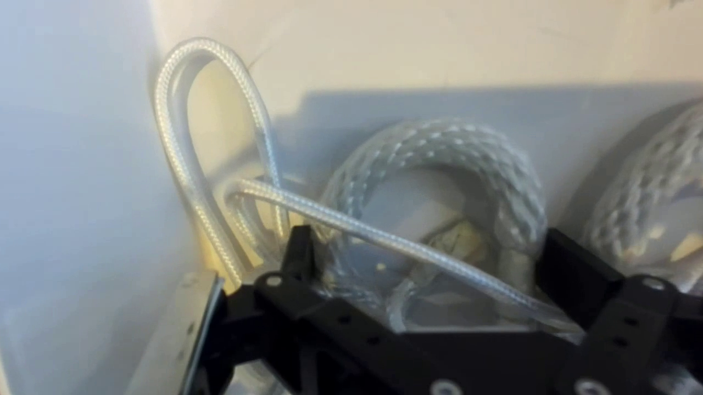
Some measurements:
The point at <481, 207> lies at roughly 158 mm from the camera.
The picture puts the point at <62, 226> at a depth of 124 mm.
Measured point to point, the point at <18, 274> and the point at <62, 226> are 19 mm apart.
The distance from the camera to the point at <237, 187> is 163 mm.
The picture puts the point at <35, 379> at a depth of 109 mm.
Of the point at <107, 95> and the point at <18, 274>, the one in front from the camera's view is the point at <18, 274>.
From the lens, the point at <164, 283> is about 161 mm away.
